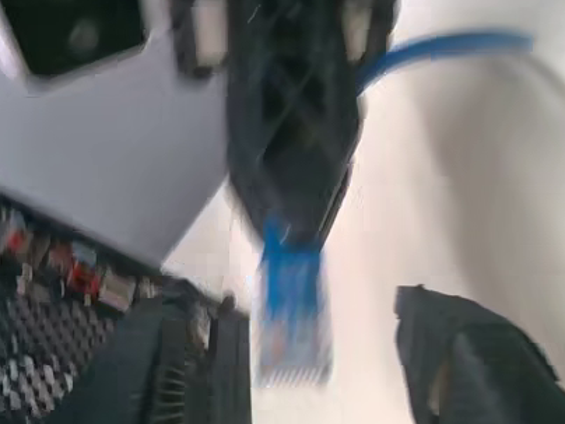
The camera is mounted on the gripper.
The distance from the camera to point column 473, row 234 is 25 cm.
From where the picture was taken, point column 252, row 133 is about 11 cm away.
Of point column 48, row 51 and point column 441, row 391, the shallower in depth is point column 441, row 391.
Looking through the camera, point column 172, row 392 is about 8 cm away.
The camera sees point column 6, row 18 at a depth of 14 cm.
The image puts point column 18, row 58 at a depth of 15 cm.
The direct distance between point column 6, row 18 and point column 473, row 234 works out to 19 cm.
